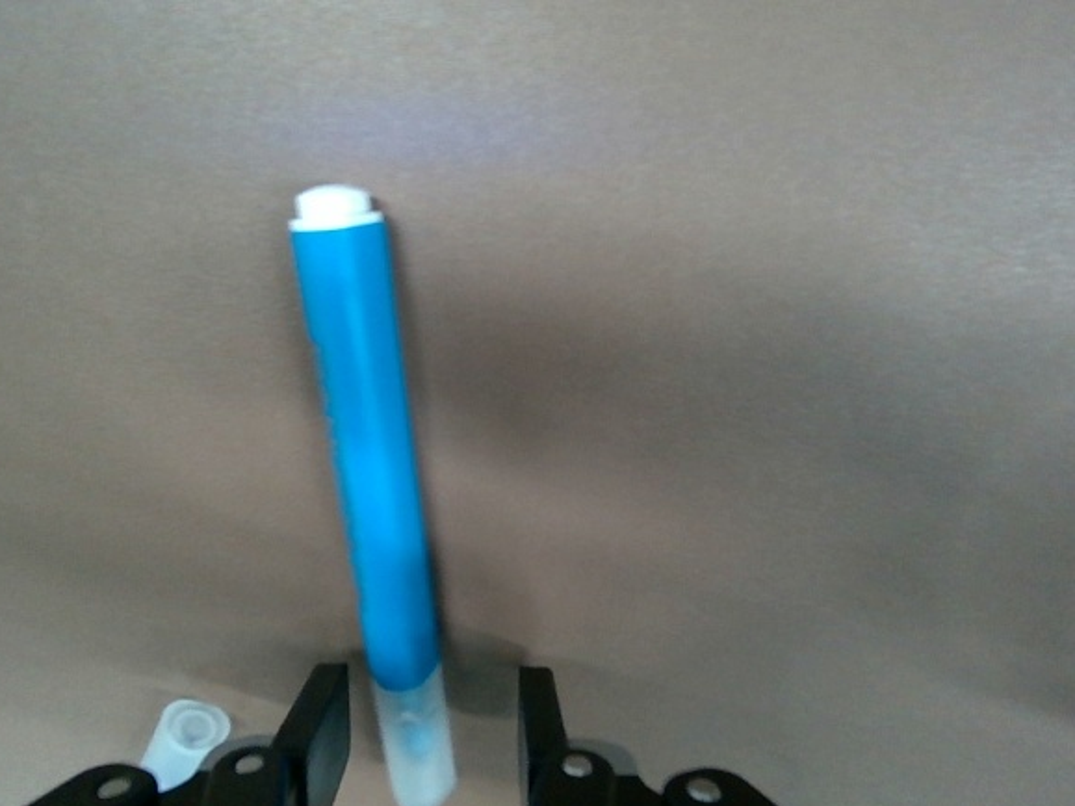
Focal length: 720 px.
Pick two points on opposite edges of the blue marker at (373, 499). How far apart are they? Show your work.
Real size ≈ 1.4 cm
Opposite edges: (343, 505), (418, 492)
Size in pixels = √((418 − 343)² + (505 − 492)²) = 76 px
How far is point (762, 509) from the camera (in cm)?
14.0
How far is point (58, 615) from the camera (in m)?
0.157
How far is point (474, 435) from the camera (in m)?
0.137
